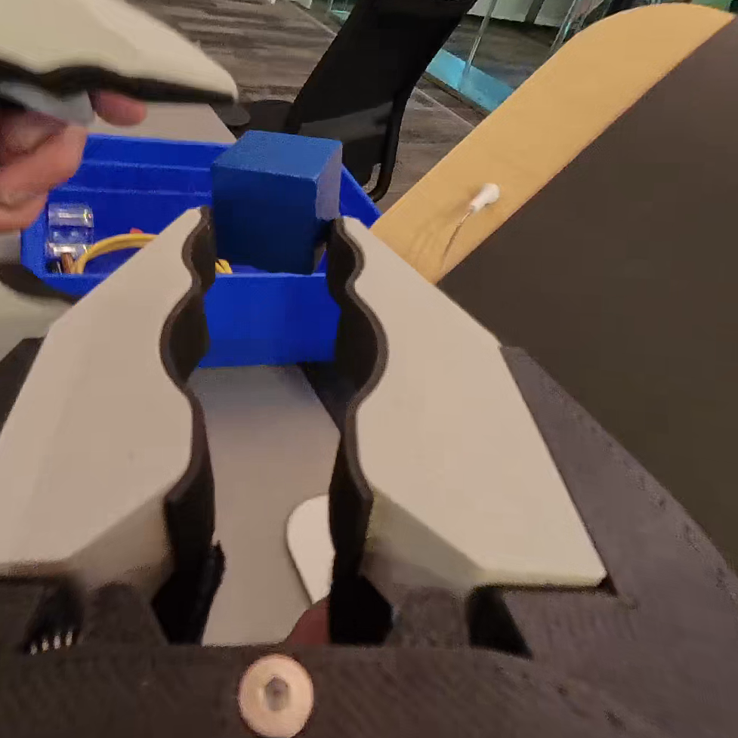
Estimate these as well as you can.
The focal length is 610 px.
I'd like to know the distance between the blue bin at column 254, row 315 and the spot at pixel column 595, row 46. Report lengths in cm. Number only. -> 27.0
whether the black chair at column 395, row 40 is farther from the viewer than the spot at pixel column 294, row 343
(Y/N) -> Y
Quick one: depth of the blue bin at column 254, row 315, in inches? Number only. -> 17.3
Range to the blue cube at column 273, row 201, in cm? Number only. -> 13.2
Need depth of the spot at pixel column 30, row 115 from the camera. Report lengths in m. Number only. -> 0.167
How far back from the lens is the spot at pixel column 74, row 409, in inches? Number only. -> 3.1
